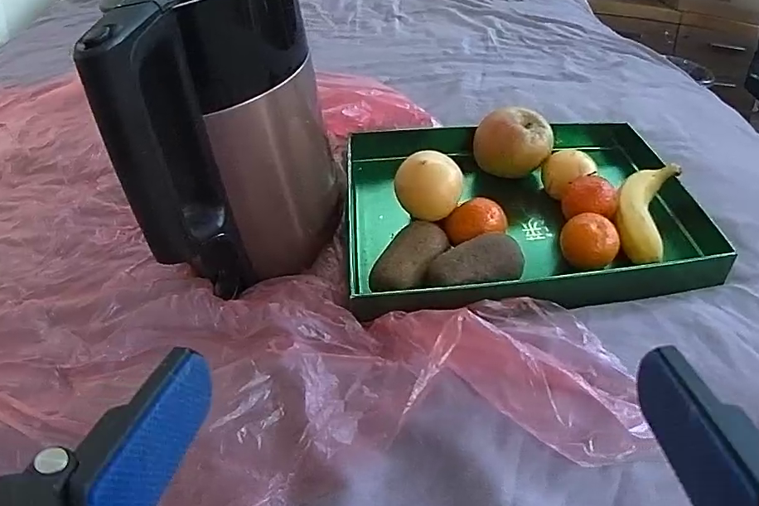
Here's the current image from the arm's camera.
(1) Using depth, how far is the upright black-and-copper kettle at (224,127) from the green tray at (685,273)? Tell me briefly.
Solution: Looks like 33.6 cm.
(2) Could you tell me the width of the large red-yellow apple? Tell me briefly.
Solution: Somewhere near 7.4 cm.
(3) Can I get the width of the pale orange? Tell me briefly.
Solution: Looks like 5.0 cm.
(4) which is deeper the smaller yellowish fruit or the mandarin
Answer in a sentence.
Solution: That's the smaller yellowish fruit.
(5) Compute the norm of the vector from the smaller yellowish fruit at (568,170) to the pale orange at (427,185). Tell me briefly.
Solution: 13.7 cm
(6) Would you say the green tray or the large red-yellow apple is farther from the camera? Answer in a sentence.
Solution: My answer is the large red-yellow apple.
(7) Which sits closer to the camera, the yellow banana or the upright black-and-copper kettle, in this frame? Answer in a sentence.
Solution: That would be the upright black-and-copper kettle.
